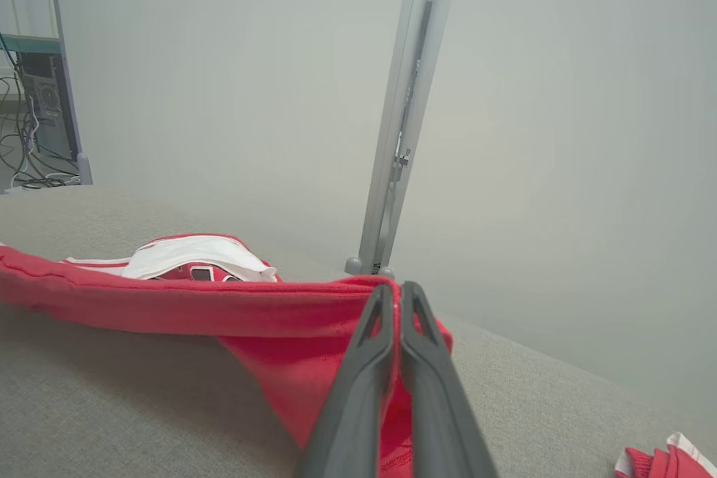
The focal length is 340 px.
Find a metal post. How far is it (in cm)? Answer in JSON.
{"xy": [422, 16], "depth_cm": 55.3}
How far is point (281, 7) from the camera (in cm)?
62.2
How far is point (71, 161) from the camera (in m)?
1.270
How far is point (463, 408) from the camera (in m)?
0.063
